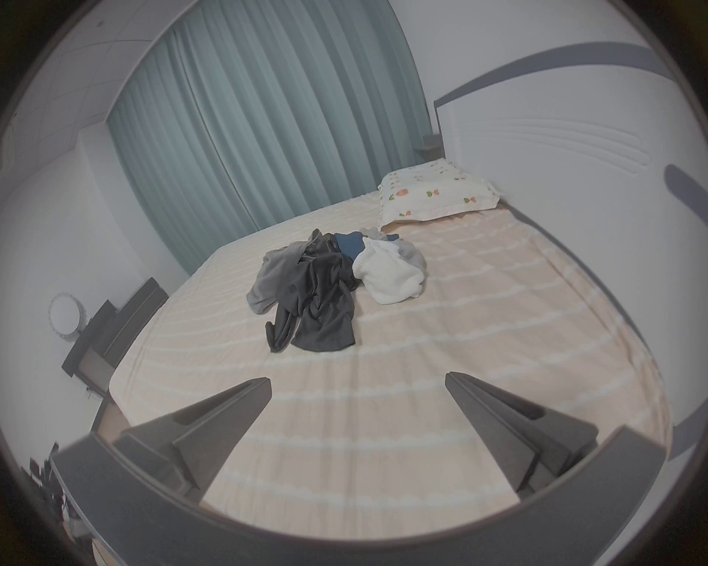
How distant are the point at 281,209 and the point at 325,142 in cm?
70.4

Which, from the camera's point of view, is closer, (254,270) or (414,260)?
(414,260)

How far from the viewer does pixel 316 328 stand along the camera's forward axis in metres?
0.389

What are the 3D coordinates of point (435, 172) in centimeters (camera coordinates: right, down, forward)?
(38.9, -52.7, 78.6)

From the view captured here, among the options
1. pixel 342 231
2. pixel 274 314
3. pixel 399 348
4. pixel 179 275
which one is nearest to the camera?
pixel 399 348

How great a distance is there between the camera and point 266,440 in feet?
0.810

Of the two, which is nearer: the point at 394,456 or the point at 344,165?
the point at 394,456

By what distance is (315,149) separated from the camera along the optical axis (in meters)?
1.263

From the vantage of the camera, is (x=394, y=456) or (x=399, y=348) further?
(x=399, y=348)

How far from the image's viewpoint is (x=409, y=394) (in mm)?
249

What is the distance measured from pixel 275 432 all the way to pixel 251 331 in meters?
0.296

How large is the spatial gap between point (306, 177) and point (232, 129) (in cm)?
79.2

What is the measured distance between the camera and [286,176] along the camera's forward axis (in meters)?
1.417

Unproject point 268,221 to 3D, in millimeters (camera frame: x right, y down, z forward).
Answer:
(-819, -600, 1702)

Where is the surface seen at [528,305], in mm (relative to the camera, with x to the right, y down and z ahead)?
(323, 41, 273)

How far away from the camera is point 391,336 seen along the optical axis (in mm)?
337

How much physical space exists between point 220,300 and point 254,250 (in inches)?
16.98

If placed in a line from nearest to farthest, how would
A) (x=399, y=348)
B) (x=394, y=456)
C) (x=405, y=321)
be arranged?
(x=394, y=456) → (x=399, y=348) → (x=405, y=321)

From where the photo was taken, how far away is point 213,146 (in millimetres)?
1226

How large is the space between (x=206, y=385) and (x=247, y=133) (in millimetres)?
1746

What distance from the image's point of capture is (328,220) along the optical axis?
38.94 inches

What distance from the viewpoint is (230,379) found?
14.59 inches

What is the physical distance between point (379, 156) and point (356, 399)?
156.0 cm
